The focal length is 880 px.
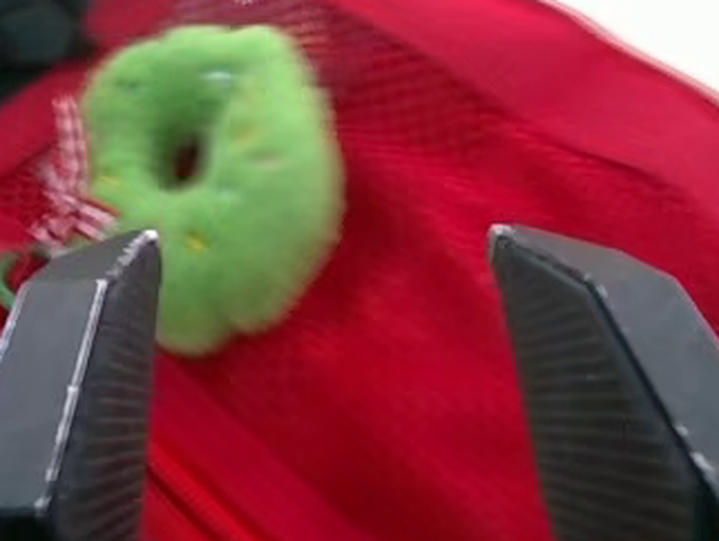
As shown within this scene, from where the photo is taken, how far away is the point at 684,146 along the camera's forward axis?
0.581 ft

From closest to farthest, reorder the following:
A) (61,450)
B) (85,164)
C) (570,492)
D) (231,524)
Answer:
(61,450) < (570,492) < (231,524) < (85,164)

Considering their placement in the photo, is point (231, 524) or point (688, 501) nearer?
point (688, 501)

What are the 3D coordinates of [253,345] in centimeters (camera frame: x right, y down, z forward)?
(-2.0, 1.4, 16.4)

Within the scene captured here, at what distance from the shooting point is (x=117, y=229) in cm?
16.6

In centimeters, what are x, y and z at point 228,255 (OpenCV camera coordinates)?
(-2.4, -0.3, 15.9)

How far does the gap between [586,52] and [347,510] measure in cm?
10.8

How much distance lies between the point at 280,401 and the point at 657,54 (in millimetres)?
119

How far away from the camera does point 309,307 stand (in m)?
0.17

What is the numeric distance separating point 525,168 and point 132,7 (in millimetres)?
102

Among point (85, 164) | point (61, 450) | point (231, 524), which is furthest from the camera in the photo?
point (85, 164)

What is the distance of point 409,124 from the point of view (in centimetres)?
18.2

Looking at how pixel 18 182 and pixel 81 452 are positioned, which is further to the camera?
pixel 18 182

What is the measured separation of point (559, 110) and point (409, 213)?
37mm

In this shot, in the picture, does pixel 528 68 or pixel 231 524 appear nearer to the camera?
pixel 231 524

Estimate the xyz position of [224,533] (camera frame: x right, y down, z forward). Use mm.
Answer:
(-22, 41, 140)

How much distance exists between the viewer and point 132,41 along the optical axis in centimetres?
20.3

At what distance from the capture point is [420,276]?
167 mm

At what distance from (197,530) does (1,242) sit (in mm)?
76

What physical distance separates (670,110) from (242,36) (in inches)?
3.48

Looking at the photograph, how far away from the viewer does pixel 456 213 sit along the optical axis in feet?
0.56

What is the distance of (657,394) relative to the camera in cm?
6.7

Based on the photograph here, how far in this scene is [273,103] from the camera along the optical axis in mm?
171
